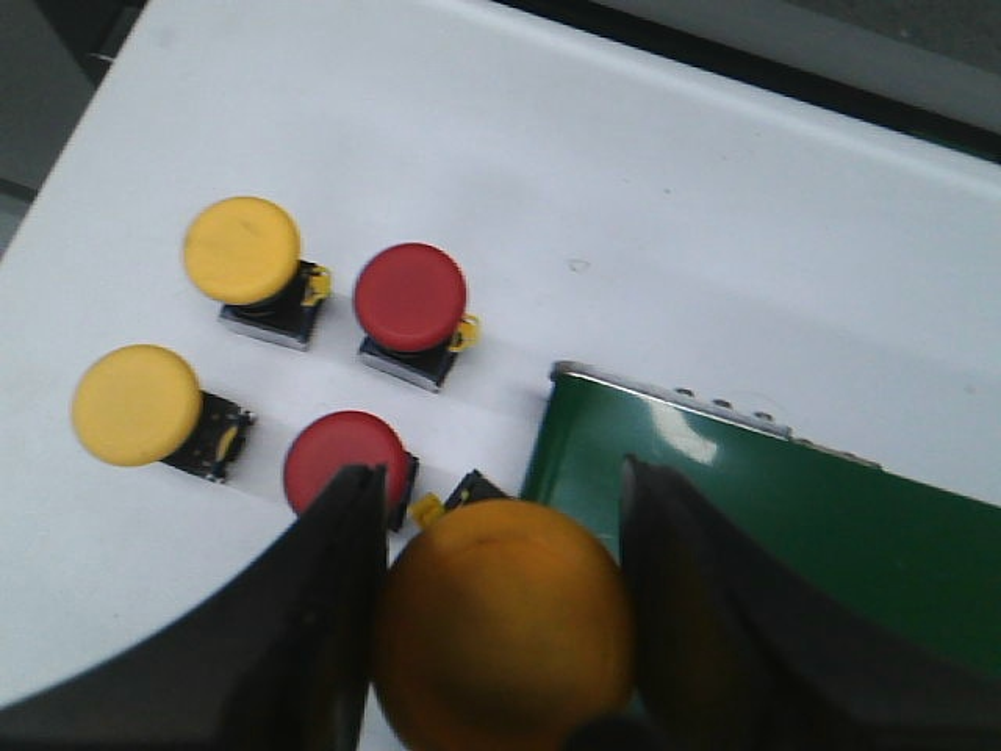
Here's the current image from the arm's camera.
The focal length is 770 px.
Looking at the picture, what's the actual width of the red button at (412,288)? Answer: I'd put it at 3.7 cm.
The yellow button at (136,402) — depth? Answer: It's about 23.7 cm away.
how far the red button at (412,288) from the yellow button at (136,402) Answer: Straight line: 9.2 cm.
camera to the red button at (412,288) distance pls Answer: Somewhere near 25.5 cm.
